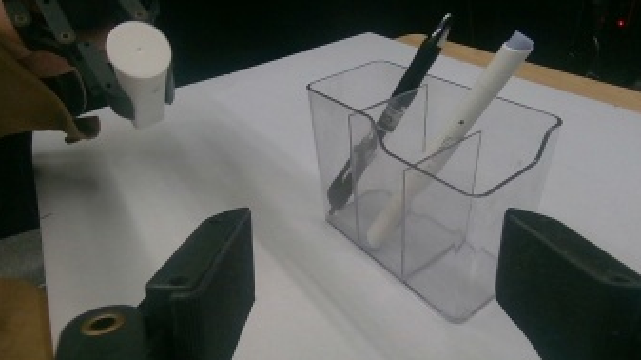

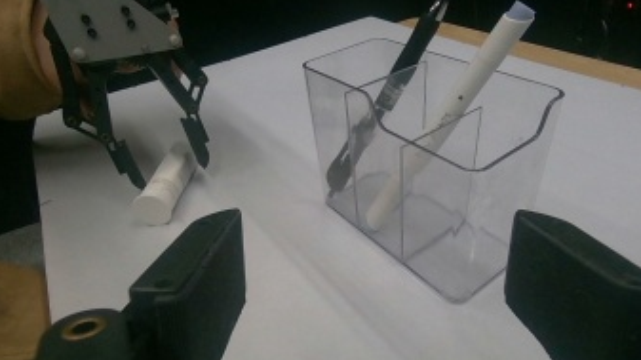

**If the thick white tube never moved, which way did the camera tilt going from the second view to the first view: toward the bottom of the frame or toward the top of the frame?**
toward the bottom of the frame

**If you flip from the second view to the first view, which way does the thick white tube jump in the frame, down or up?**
up

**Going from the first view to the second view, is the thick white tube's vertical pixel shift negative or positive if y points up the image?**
negative

